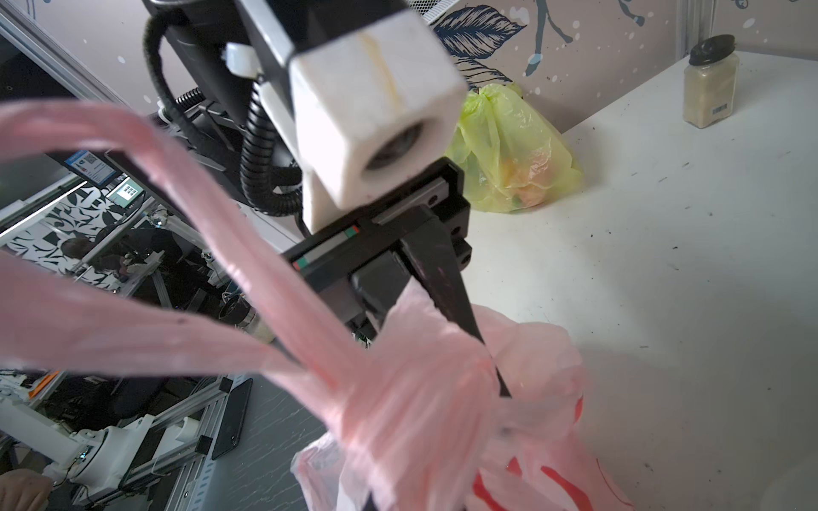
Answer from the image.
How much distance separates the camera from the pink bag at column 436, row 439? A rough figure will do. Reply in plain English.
About 7 cm.
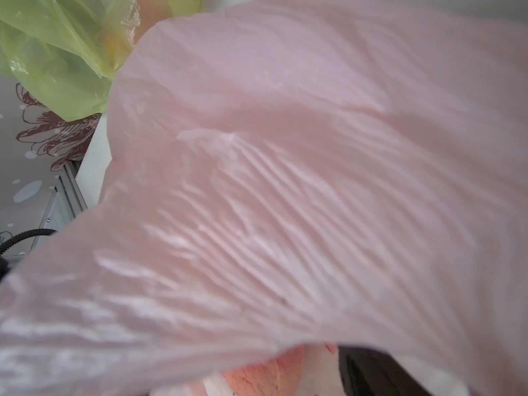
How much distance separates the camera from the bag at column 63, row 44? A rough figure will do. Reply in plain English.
About 26 cm.
